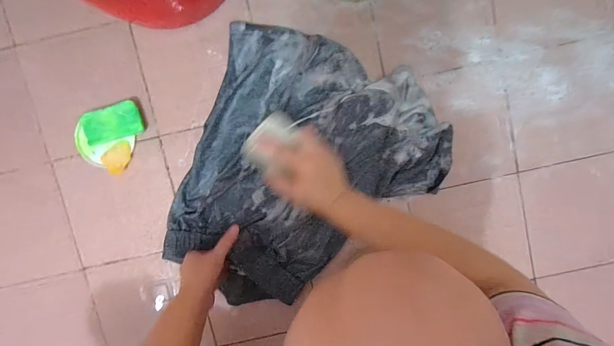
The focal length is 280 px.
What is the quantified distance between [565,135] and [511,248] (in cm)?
21.9

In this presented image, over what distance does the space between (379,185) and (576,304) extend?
53.3cm

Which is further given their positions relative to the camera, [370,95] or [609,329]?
[609,329]

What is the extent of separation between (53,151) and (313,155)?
1.540ft

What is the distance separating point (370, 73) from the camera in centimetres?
49.3

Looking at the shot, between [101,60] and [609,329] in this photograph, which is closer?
[101,60]

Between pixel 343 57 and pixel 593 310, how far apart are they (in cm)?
72.2

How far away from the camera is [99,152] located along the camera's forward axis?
49.4cm

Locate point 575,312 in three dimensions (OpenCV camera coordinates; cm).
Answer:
(57.9, 29.9, 61.1)

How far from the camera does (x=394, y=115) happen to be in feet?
1.60

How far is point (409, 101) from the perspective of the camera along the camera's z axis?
0.48 meters

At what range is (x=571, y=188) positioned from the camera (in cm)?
58.8

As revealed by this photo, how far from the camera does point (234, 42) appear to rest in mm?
467

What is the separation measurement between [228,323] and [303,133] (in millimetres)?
383

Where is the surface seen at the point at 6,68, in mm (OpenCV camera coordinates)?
(-514, -178, 485)

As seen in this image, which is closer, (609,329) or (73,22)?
(73,22)

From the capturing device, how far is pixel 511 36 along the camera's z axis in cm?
49.1

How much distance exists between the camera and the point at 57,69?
1.597 feet

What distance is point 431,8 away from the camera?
480mm

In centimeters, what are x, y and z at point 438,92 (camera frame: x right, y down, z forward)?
(22.9, -14.1, 49.6)

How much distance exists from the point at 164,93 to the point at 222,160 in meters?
0.16
